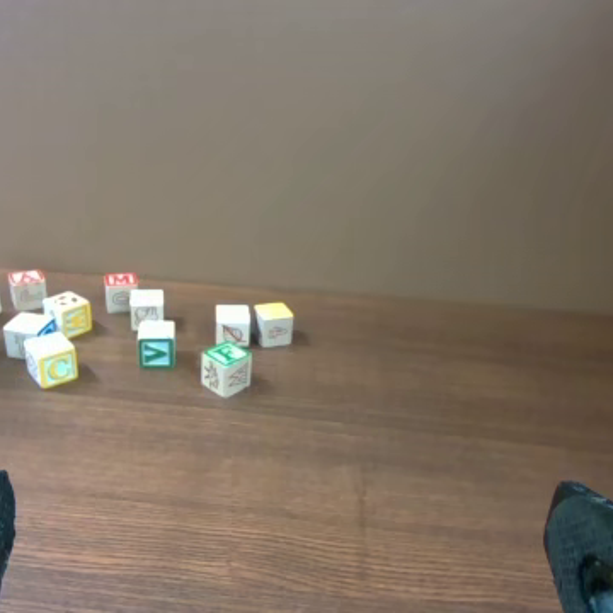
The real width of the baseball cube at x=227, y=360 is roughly 0.039 m.
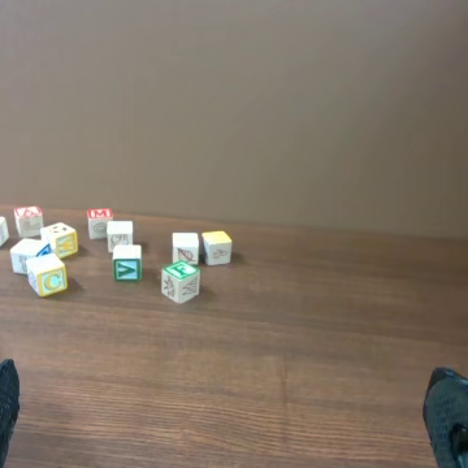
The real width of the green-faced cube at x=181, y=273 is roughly 0.040 m.
